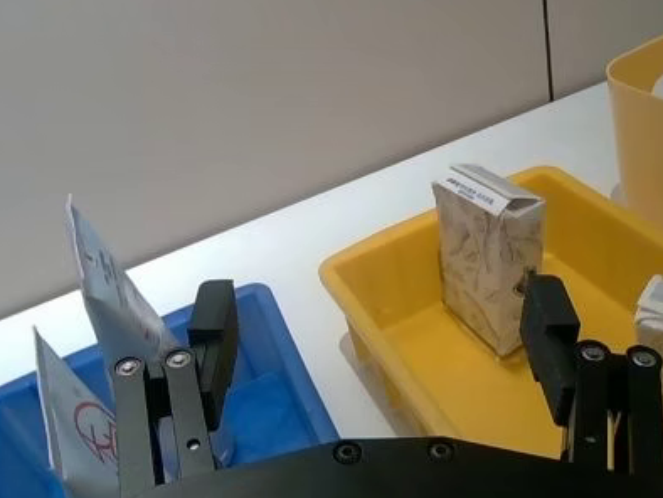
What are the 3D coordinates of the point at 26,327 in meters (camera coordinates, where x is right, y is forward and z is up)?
(-0.251, 0.556, -0.064)

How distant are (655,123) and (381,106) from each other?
259 millimetres

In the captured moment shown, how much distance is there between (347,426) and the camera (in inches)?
16.39

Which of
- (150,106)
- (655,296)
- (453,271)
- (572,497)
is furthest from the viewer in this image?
(150,106)

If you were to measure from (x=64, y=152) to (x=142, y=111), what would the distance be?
0.065 m

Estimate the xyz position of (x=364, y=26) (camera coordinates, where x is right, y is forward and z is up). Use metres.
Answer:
(0.029, 0.563, 0.193)

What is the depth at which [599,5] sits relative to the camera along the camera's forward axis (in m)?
0.668

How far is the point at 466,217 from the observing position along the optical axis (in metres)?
0.388

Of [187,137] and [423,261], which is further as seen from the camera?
[187,137]

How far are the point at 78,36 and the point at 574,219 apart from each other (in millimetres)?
372

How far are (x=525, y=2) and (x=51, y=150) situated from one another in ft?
1.474

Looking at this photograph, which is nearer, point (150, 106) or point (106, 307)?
point (106, 307)

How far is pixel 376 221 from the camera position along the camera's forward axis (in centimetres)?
59.0

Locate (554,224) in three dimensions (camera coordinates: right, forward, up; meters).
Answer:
(0.164, 0.480, 0.018)

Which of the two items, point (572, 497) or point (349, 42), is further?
point (349, 42)

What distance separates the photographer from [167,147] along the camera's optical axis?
1.762 feet

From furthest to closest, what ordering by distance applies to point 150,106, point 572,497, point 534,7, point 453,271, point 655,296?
point 534,7, point 150,106, point 453,271, point 655,296, point 572,497

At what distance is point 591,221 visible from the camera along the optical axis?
0.440m

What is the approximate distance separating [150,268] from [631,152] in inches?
15.80

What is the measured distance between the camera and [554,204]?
473mm

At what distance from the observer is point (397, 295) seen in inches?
18.22

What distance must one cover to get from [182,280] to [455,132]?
30.6 cm

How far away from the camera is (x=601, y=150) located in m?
0.610
